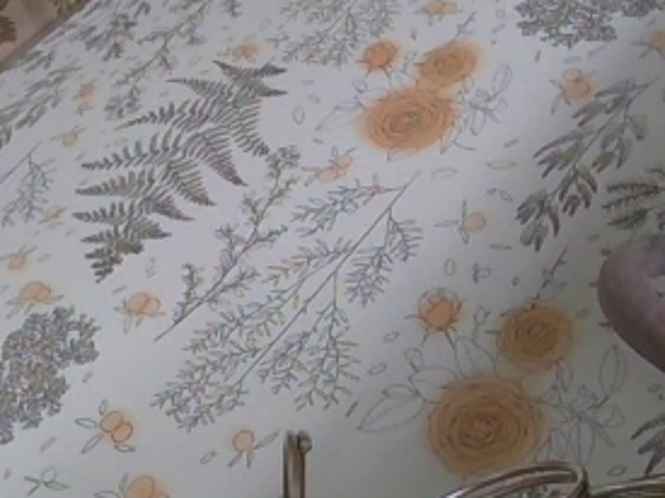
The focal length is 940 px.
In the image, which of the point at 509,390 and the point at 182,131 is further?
the point at 182,131

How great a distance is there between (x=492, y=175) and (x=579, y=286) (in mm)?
73

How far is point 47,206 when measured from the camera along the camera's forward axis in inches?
18.80

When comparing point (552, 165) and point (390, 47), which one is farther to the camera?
point (390, 47)

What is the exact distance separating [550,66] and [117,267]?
225 mm

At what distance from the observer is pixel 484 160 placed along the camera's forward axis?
422mm

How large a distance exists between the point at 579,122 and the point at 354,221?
4.28 inches

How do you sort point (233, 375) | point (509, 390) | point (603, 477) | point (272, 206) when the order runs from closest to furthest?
1. point (603, 477)
2. point (509, 390)
3. point (233, 375)
4. point (272, 206)

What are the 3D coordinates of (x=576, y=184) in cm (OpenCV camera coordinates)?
(10.1, -2.7, 39.9)

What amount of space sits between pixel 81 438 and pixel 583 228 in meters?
0.218

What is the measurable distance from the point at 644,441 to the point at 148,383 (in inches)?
7.51

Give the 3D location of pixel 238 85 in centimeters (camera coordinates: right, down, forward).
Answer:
(-5.1, -8.8, 50.7)

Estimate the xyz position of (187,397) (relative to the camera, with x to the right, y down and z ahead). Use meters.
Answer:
(-0.058, 0.059, 0.373)

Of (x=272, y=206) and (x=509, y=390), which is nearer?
(x=509, y=390)

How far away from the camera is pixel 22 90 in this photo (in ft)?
1.834

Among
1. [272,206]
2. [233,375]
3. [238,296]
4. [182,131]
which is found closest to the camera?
[233,375]

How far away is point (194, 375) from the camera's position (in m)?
0.379

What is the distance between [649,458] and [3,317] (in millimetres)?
285

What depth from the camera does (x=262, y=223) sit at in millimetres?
430

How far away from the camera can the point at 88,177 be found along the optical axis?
485mm

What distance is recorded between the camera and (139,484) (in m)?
0.351

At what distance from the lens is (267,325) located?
1.273 feet

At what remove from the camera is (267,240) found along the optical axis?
0.422 m
